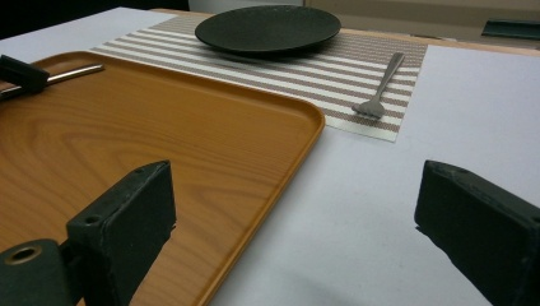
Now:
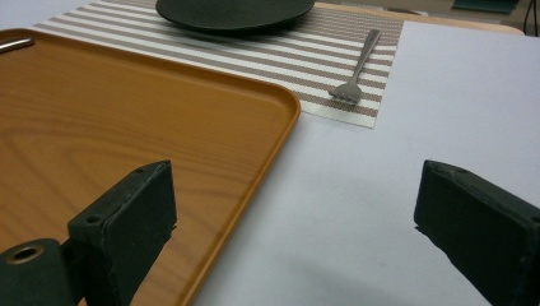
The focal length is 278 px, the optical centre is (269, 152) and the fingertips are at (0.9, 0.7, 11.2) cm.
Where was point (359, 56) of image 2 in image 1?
[382, 76]
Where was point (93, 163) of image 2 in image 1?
[137, 163]
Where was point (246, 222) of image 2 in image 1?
[271, 221]
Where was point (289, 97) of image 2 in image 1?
[315, 112]
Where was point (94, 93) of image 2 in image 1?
[139, 105]
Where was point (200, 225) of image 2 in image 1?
[230, 220]
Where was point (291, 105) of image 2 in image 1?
[316, 119]
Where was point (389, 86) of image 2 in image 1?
[411, 104]
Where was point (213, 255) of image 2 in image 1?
[237, 250]
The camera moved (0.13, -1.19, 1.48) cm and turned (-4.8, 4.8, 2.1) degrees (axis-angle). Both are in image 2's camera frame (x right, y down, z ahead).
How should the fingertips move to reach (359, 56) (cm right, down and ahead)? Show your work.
Match in image 1: (382, 76)
Lens distortion: small
Without the rotation = (382, 76) rotated by (4.8, -4.8, -2.1) degrees = (355, 49)
Disparity in y = 49 - 56 = -7 px, too small to triangulate
Depth by eye ≈ 29.5 cm
Right of the camera = (x - centre x) * depth / focal length = (359 - 269) * 29.5 / 278 = 9.6 cm
Down from the camera = (y - centre y) * depth / focal length = (56 - 152) * 29.5 / 278 = -10.2 cm
Offset = (right, down, depth) - fingertips = (9.6, -10.2, 29.5) - (0.9, 0.7, 11.2) = (8.7, -10.9, 18.3) cm
Between the fingers? no
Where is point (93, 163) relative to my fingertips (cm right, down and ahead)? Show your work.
Match in image 1: (137, 163)
Lens distortion: small
Without the rotation = (137, 163) rotated by (4.8, -4.8, -2.1) degrees = (107, 145)
Disparity in y = 145 - 163 = -18 px
Pixels from centre = 145 - 152 = -7 px
Depth = (focal length * move down - pixels from centre * move ahead) / disparity = (278 * (-1.19) - (-7) * 1.48) / (-18) = (-330.82 - (-10.36)) / (-18) = -320.46 / (-18) = 17.8 cm
Right of the camera = (x - centre x) * depth / focal length = (93 - 269) * 17.8 / 278 = -11.3 cm
Down from the camera = (y - centre y) * depth / focal length = (163 - 152) * 17.8 / 278 = 0.7 cm
Offset = (right, down, depth) - fingertips = (-11.3, 0.7, 17.8) - (0.9, 0.7, 11.2) = (-12.2, 0.0, 6.6) cm
Between the fingers? no
